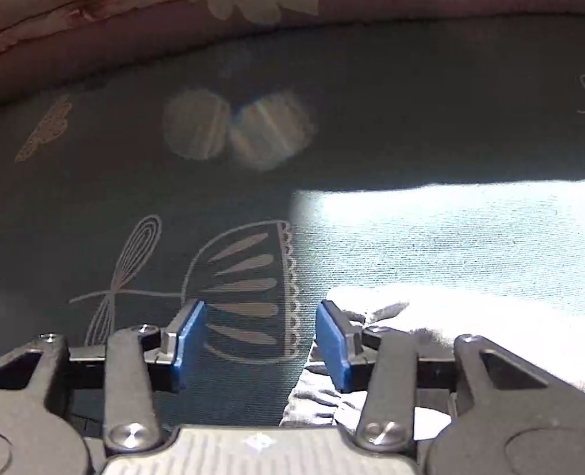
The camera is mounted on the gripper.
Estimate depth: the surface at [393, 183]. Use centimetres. 29.2 cm
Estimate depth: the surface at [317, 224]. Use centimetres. 28.3 cm
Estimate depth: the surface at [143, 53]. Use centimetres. 46.9 cm
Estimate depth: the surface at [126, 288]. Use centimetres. 28.2 cm
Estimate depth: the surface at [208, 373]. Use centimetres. 23.7 cm
